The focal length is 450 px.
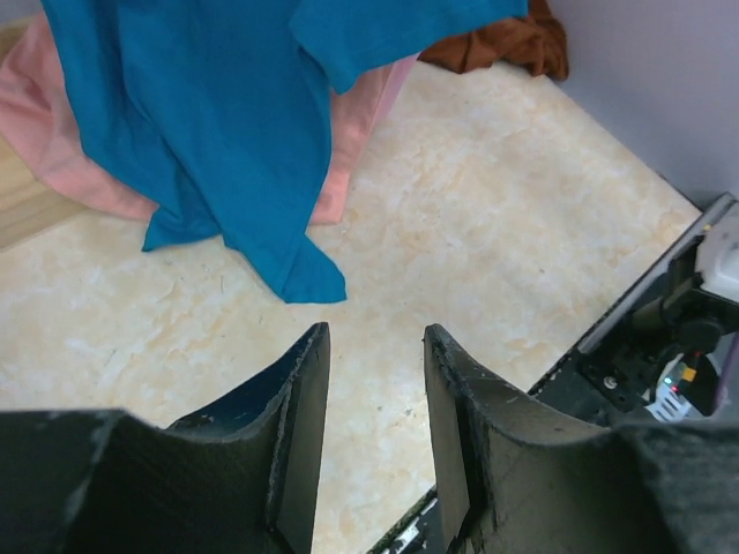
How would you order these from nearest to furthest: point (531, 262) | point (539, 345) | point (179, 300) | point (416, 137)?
point (179, 300) → point (539, 345) → point (531, 262) → point (416, 137)

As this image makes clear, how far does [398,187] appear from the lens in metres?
0.566

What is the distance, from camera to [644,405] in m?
0.490

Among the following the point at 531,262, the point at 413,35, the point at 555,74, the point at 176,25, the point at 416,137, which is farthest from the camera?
the point at 555,74

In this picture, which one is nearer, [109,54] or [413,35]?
[413,35]

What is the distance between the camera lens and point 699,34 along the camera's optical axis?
591 millimetres

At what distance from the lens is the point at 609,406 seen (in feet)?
1.589

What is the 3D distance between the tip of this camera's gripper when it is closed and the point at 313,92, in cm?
28.7

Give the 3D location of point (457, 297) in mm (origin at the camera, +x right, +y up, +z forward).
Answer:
(94, -22, 513)

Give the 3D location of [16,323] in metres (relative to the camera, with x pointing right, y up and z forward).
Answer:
(-0.335, -0.043, 0.417)

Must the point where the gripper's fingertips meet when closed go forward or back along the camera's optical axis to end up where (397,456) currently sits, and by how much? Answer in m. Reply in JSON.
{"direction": "forward", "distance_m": 0.278}

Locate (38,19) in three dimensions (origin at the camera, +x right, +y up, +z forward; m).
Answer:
(-0.382, 0.294, 0.507)

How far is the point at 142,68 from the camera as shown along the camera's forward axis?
1.342 ft

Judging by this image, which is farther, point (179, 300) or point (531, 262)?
point (531, 262)

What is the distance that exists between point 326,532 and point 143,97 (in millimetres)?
429

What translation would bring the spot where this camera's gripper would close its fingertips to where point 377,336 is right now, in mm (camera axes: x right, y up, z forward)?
(1, -43, 326)

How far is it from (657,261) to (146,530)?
0.679m

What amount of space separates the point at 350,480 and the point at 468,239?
0.996ft

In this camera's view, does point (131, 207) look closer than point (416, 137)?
Yes

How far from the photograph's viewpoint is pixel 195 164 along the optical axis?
44.2cm

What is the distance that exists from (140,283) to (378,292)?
24.6 cm

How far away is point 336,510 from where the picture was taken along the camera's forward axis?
15.66 inches

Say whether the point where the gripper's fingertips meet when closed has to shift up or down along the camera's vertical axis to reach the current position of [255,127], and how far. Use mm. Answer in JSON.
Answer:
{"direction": "up", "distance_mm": 166}

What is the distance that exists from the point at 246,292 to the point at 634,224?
1.696 feet

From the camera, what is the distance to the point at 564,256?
1.857 ft

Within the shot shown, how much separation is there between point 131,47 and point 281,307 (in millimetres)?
278

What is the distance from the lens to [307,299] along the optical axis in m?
0.477
